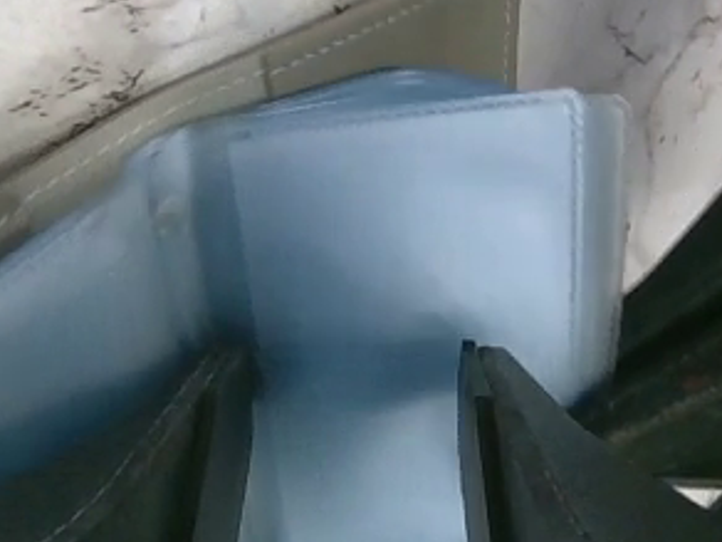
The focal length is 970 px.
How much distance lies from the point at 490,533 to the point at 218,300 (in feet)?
0.172

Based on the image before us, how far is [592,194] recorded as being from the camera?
0.486 ft

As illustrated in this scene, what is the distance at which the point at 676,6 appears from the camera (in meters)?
0.247

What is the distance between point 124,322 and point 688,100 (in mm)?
194

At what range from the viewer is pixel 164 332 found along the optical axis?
0.139 m

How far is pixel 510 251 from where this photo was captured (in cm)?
14.8

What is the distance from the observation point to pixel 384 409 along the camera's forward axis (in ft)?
0.514

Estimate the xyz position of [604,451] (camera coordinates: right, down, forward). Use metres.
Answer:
(0.025, 0.018, 0.098)

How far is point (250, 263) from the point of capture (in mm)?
142

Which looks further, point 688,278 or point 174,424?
point 688,278

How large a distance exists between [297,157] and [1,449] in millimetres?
54

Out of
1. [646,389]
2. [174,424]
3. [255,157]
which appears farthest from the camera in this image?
[646,389]

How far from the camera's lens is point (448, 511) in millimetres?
170

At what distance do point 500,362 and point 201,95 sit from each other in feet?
0.186

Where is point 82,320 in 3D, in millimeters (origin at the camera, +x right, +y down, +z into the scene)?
(-36, 6, 127)

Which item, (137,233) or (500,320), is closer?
(137,233)

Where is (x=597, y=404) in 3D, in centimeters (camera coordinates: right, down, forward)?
(4.0, 2.2, 16.2)

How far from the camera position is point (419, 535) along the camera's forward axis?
17.0 cm

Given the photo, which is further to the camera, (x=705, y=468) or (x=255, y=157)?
(x=705, y=468)

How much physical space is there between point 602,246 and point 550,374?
2.3cm

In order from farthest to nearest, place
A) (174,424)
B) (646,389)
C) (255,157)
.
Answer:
(646,389), (255,157), (174,424)

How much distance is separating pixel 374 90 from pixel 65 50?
0.050 meters

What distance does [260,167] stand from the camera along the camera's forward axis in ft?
0.447
